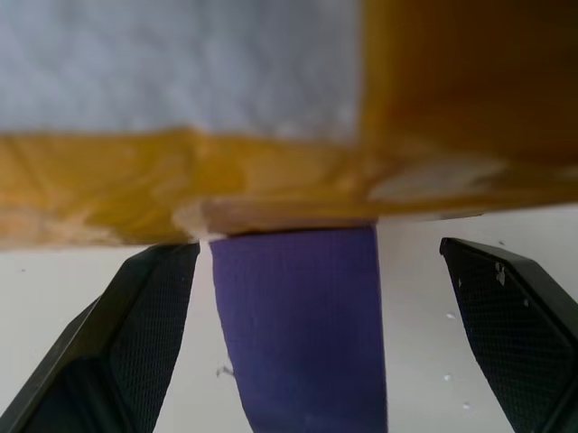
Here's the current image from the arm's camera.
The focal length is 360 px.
the surface at (308, 303) depth (m): 0.082
distance the surface at (154, 245) to the surface at (161, 308) (m): 0.016
the surface at (359, 339) distance from viewpoint (m): 0.089
the surface at (307, 355) distance to camera (m): 0.086
camera depth of the surface at (154, 245) (m): 0.084
